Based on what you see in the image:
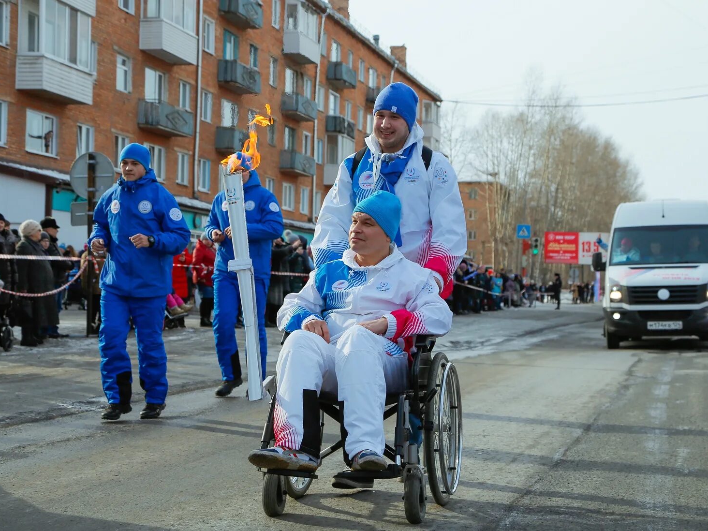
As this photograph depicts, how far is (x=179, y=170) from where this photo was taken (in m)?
38.2

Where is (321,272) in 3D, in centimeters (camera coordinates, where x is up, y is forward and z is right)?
(-4, 498, -16)

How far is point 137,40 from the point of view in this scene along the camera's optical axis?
34283 millimetres

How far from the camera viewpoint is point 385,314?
473 centimetres

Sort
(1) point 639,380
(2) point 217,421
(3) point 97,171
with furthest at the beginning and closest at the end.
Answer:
(3) point 97,171 > (1) point 639,380 > (2) point 217,421

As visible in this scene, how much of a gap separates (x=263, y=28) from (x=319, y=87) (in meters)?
7.53

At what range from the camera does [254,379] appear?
17.0 feet

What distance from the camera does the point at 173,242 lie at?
25.1ft

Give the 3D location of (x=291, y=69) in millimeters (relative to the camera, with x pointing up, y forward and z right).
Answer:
(9841, 48876, -3151)

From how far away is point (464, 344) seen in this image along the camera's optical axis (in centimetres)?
1777

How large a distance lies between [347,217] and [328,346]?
102 centimetres

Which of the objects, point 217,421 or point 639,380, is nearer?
point 217,421

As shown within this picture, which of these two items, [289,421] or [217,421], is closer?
[289,421]

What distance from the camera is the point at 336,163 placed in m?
54.0

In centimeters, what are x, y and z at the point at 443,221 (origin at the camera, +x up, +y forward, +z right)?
(24, 523, 48)

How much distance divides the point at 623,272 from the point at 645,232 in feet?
3.28

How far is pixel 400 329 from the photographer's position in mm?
4660

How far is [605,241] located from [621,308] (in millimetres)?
47321

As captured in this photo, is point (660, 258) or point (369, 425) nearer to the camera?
point (369, 425)

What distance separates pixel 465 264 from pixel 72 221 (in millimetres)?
19400

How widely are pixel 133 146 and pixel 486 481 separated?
13.2 ft

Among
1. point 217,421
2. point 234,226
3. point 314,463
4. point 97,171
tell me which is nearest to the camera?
point 314,463

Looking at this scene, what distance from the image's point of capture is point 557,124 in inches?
2724
